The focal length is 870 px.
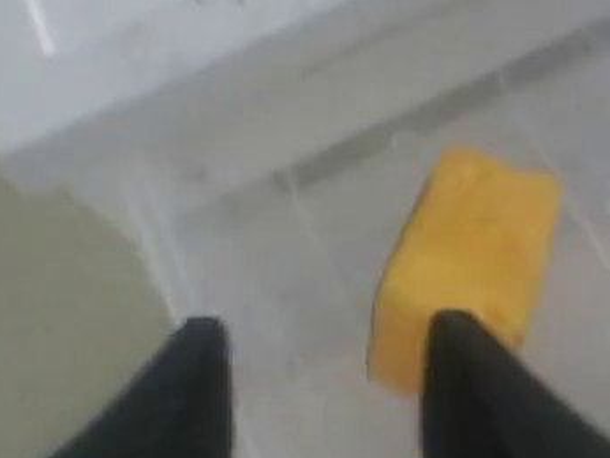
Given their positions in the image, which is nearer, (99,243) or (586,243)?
(586,243)

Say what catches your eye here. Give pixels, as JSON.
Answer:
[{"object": "yellow sponge", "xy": [468, 263]}]

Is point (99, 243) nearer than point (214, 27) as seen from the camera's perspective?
No

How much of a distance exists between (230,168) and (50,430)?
0.21m

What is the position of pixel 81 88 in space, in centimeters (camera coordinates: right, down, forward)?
(-4.6, -2.9, 17.8)

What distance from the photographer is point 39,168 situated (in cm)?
18.3

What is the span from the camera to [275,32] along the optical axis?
0.576 ft

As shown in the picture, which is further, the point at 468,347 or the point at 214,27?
the point at 214,27

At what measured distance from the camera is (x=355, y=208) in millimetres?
334

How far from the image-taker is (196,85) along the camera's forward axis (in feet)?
0.59

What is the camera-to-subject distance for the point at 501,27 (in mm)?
257

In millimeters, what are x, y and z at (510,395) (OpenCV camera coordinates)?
(22, 18, 95)

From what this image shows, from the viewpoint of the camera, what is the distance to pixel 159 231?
10.89 inches

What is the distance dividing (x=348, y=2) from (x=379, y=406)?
9.83 inches

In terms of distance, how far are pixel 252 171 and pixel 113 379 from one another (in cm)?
19.1

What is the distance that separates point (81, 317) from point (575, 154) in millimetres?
250

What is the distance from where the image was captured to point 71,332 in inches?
17.21

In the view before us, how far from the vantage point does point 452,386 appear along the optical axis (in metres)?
0.10
